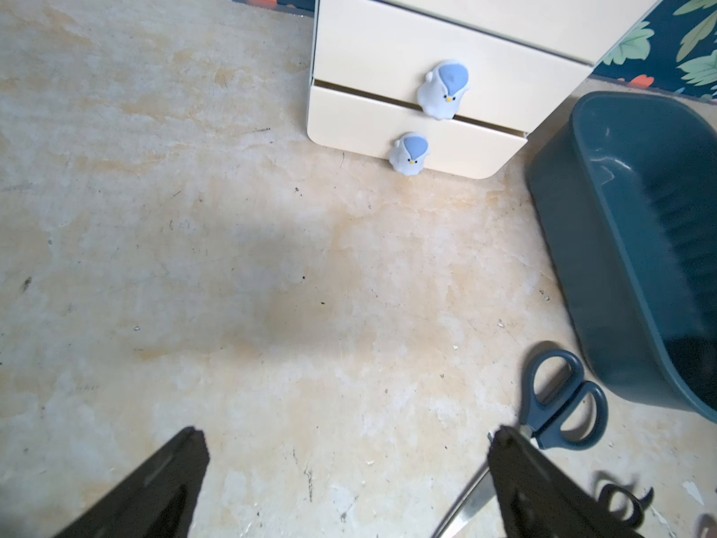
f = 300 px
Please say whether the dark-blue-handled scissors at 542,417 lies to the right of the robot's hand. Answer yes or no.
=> Yes.
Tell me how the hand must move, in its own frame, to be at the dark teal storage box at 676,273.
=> Right: 12.1 in, down: 1.7 in and forward: 7.6 in.
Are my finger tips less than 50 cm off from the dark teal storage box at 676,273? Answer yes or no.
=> Yes.
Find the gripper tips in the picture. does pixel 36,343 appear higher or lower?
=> Higher.
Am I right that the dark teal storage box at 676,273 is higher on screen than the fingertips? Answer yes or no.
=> Yes.
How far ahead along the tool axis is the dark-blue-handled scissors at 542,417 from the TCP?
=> 3.4 in.
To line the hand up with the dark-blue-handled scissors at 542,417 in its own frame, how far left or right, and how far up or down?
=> Right: 5.3 in and down: 3.9 in.
